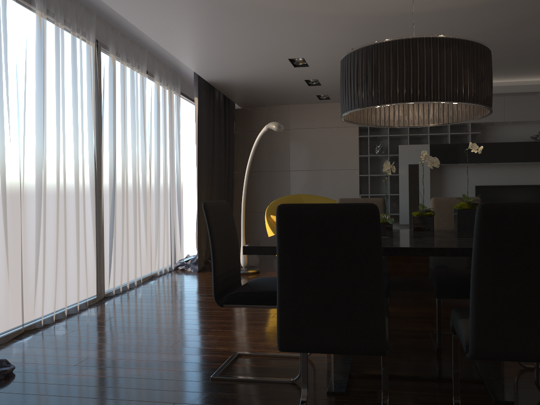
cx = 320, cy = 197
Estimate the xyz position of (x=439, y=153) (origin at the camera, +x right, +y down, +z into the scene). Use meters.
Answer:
(1.89, -0.71, 7.39)

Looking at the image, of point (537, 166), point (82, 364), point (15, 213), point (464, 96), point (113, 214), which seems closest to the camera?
point (464, 96)

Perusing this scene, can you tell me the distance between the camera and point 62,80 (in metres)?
3.81

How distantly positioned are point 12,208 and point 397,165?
19.0ft

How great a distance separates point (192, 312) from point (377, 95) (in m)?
2.67

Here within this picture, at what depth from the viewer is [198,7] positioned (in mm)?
3699

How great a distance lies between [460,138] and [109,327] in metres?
6.04

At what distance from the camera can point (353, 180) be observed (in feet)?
25.0

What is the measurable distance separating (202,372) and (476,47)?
88.5 inches

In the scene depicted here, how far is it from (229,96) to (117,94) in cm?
246

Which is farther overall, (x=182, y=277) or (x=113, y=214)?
(x=182, y=277)

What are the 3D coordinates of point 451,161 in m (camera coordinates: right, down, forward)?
(2.07, -0.58, 7.36)

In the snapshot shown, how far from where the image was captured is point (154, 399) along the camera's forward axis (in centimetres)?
227

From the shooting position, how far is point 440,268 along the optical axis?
8.09ft

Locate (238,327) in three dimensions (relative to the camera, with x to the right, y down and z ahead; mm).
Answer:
(-621, 977, 3489)

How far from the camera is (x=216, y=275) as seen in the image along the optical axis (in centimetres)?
251

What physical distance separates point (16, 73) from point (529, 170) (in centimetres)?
702

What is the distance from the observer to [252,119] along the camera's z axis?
797 cm

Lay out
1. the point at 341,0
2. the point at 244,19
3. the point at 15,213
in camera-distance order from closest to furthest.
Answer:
the point at 15,213, the point at 341,0, the point at 244,19

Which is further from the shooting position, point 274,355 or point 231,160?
point 231,160

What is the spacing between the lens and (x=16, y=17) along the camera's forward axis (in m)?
3.29

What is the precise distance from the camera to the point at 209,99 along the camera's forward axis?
22.0 ft

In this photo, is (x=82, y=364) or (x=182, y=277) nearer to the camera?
(x=82, y=364)
